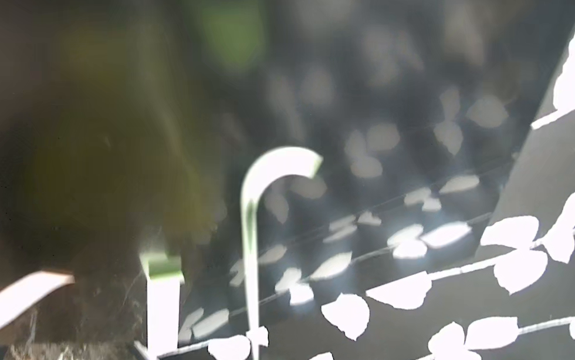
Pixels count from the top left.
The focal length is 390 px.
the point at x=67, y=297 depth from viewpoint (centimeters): 22.2
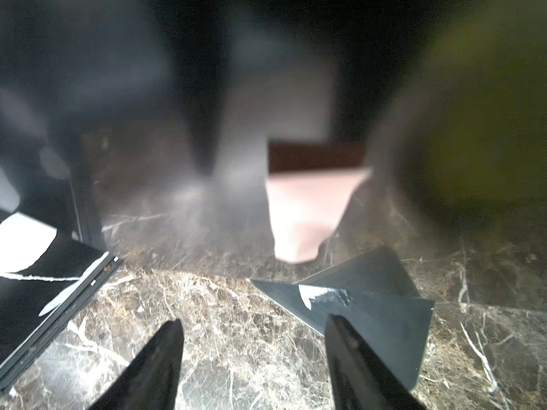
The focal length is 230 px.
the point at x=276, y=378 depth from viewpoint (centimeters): 31.3
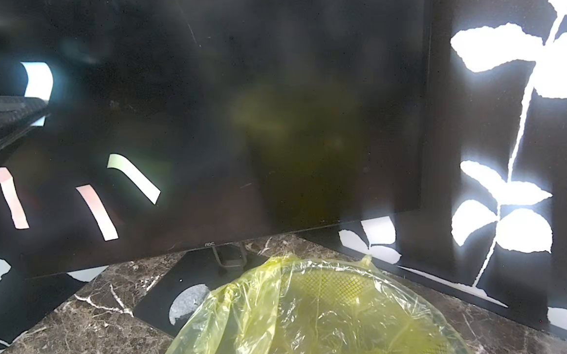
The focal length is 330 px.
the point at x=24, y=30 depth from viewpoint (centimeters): 35.0
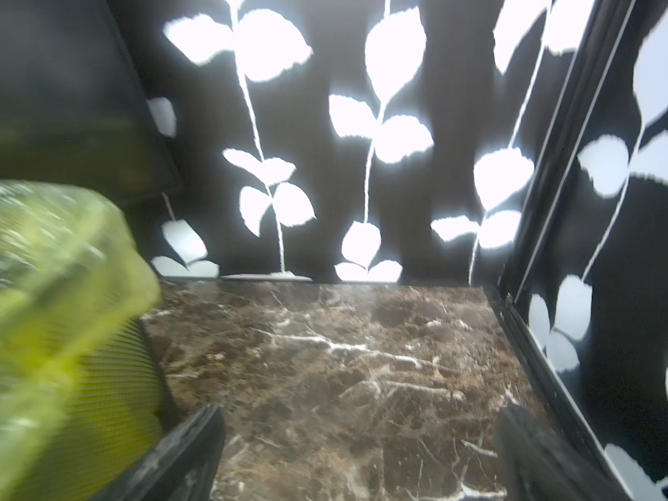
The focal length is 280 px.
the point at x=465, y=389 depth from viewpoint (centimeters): 36.0
